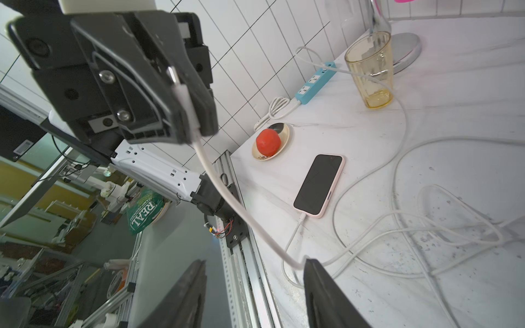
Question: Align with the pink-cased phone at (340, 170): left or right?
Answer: Right.

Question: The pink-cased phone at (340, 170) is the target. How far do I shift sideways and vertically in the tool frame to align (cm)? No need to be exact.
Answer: 19 cm right, 11 cm down.

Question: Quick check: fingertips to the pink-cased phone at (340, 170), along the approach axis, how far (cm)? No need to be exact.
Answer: 31 cm.

